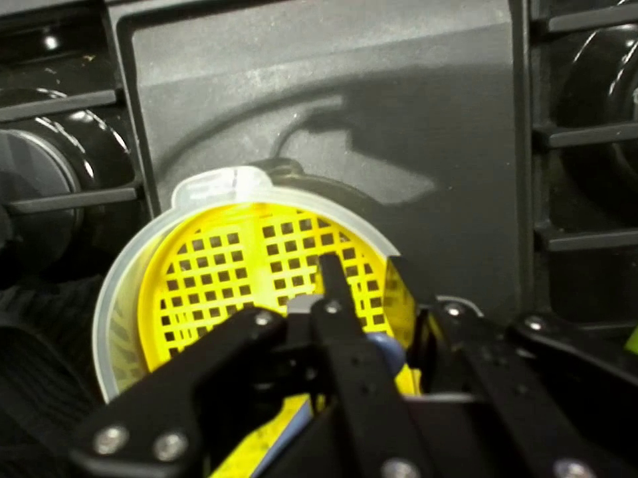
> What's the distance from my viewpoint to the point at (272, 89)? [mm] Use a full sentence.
The camera is separated from the point at (272, 89) by 293 mm.
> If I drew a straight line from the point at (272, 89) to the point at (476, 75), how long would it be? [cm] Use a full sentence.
Taking depth into account, the point at (272, 89) and the point at (476, 75) are 11.7 cm apart.
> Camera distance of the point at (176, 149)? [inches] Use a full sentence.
In this image, the depth of the point at (176, 149) is roughly 12.0 in.
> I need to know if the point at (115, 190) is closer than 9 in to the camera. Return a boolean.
false
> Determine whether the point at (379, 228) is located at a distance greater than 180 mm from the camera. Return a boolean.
true
